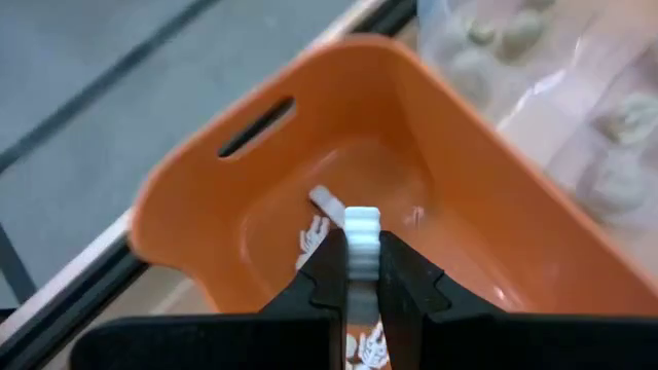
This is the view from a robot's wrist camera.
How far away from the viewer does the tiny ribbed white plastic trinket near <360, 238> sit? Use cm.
Estimated at 9.8 centimeters.
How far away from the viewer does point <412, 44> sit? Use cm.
Estimated at 23.4 centimeters.
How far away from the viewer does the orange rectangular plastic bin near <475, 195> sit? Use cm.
Estimated at 16.8 centimeters.
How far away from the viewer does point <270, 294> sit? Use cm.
Estimated at 19.2 centimeters.
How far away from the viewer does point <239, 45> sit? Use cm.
Estimated at 126.5 centimeters.
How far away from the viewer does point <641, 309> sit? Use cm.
Estimated at 11.9 centimeters.
